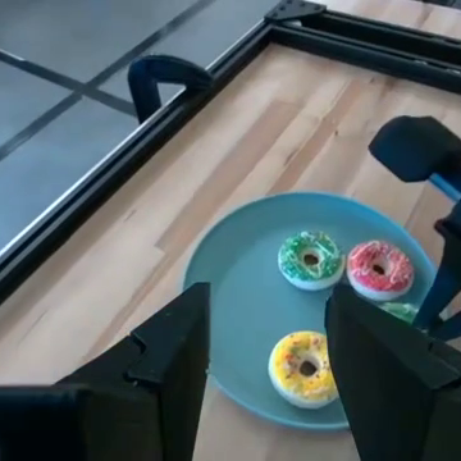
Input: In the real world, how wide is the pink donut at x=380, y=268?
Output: 0.047 m
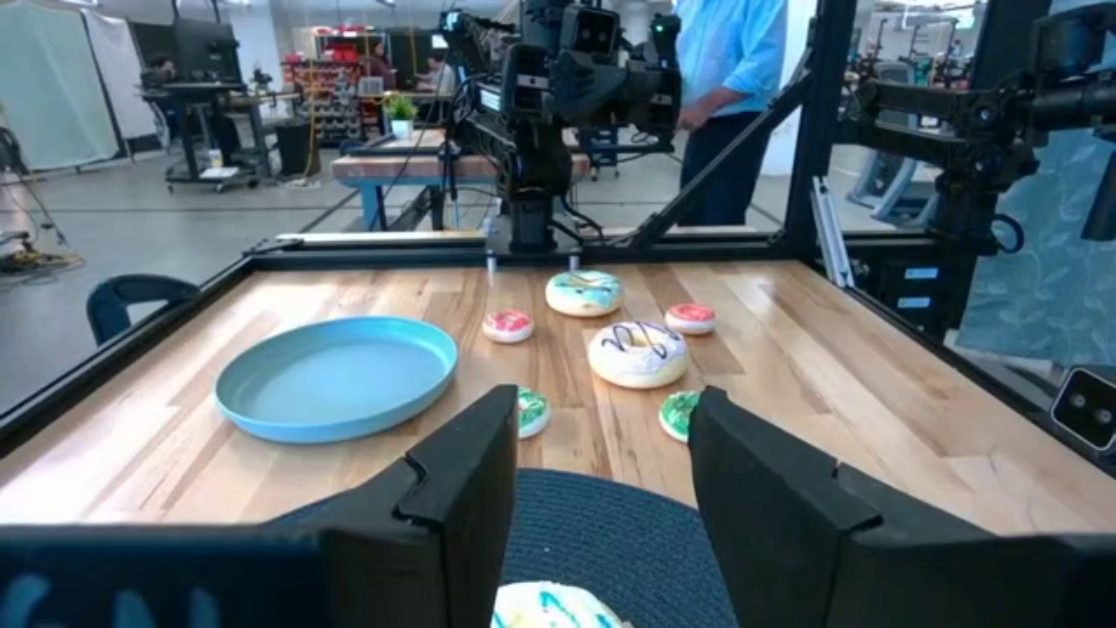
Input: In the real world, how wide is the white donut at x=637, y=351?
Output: 0.080 m
